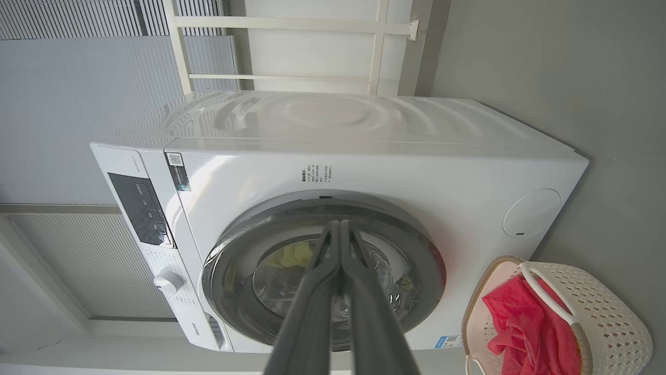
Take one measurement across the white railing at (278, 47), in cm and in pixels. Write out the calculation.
Physical span ≈ 71.2 cm
Edge pixels: (173, 47), (382, 47)
Span in pixels = 382 - 173 = 209 px
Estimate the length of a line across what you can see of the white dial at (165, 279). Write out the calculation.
Physical span ≈ 5.0 cm
Edge pixels: (158, 273), (177, 290)
Span in pixels = sqrt((177 - 158)^2 + (290 - 273)^2) = 25 px
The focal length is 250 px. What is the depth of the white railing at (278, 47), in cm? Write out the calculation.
Distance = focal length * physical span / span in pixels = 250 * 71.2 / 209 = 85.2 cm
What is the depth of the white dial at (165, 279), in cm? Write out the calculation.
Distance = focal length * physical span / span in pixels = 250 * 5.0 / 25 = 50.0 cm
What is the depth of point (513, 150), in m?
0.374
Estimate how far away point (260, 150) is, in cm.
35.3
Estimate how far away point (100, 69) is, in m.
0.898
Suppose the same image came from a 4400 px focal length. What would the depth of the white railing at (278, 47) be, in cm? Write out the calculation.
Distance = focal length * physical span / span in pixels = 4400 * 71.2 / 209 = 1498.9 cm
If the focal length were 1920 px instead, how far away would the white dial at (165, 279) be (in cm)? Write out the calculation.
Distance = focal length * physical span / span in pixels = 1920 * 5.0 / 25 = 384.0 cm
